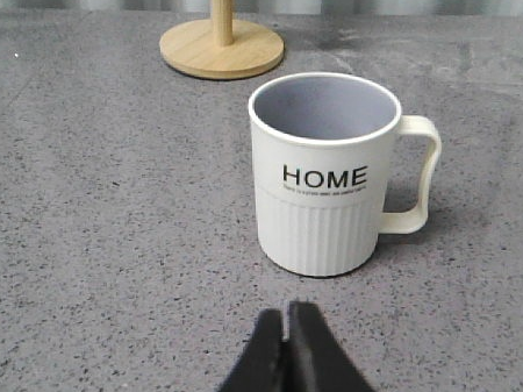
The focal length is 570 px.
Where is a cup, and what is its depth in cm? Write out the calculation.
Location: (327, 129)
Endpoints: (340, 74), (355, 268)
Span in the image = sqrt((355 - 340)^2 + (268 - 74)^2) = 195 px
Real span ≈ 11.2 cm
Distance from the camera = focal length * real span / span in the image = 570 * 11.2 / 195 = 32.7 cm
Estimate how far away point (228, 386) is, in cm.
8.4
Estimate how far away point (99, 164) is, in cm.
41.8
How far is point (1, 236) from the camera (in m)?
0.352
